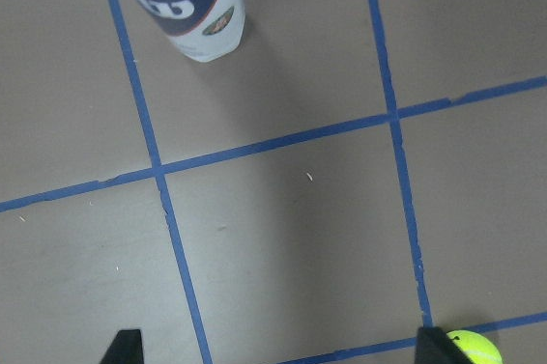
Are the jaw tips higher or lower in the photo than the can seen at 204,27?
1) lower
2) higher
1) lower
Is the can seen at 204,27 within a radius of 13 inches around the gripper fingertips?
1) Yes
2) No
1) Yes
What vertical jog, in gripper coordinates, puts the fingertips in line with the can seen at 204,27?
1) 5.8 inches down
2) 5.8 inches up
2) 5.8 inches up
